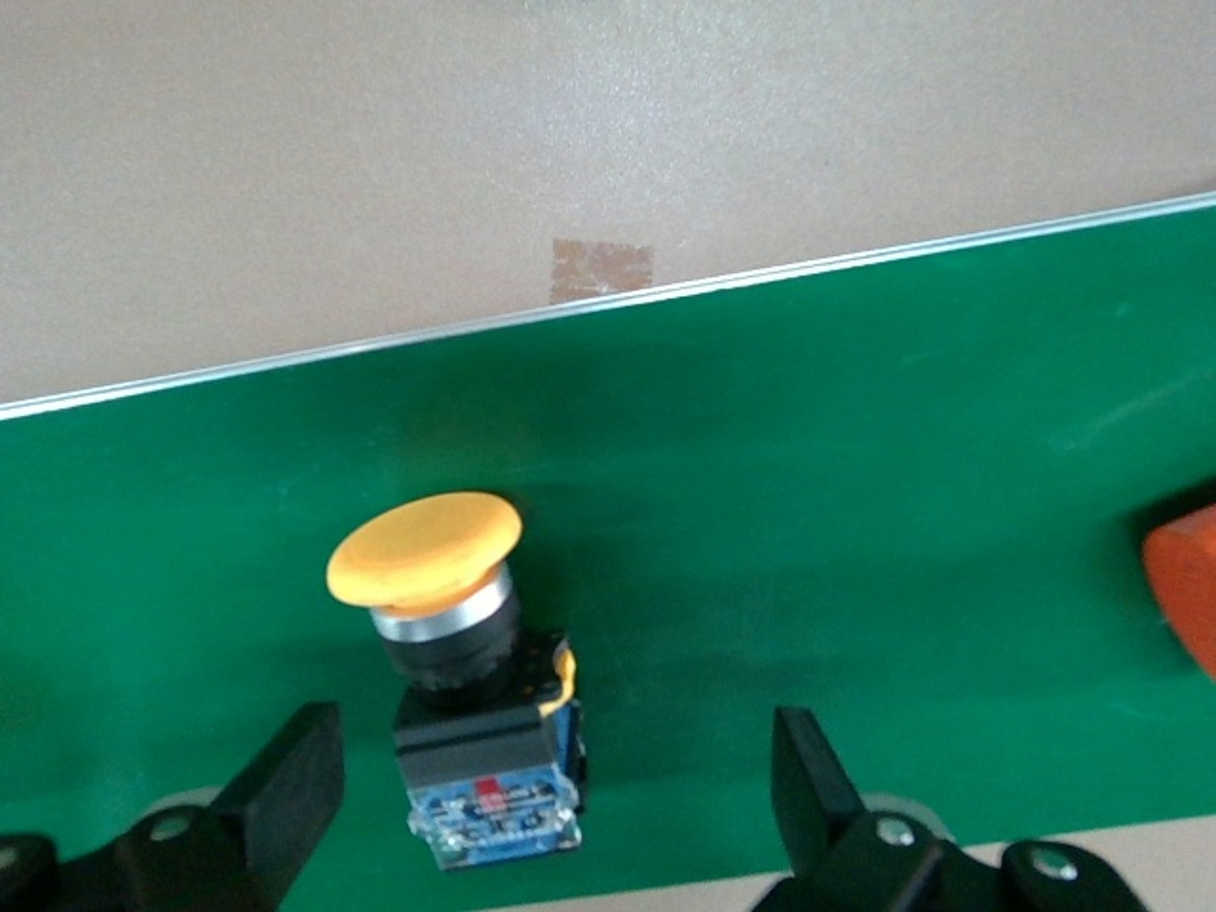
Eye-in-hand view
### How far into the scene is the yellow-capped button, counting from the camera? Round it.
14 cm

### Hey, how wide's the yellow-capped button? Round it.
4 cm

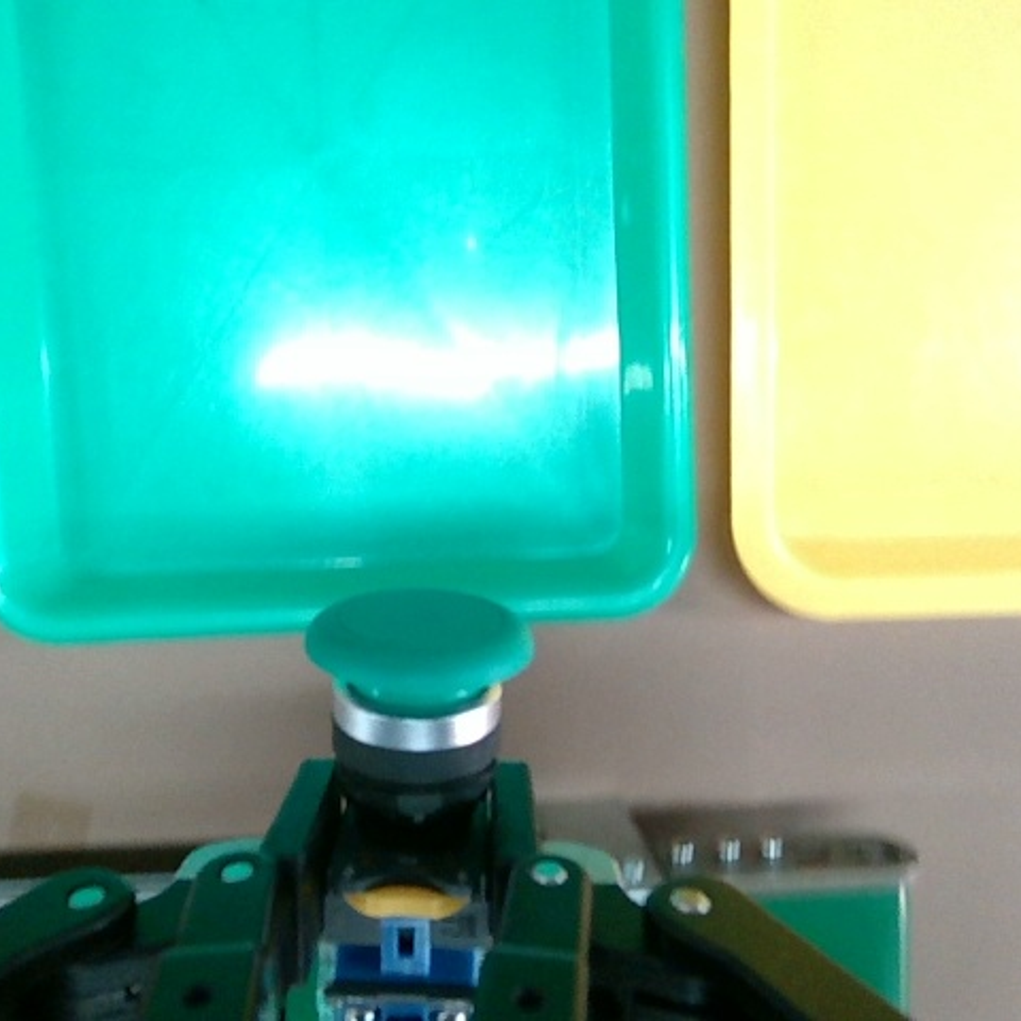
### How far into the scene is the green tray at <320, 309>, counting from the camera? Round it.
30 cm

### Hey, how wide's the green-capped button? Round it.
4 cm

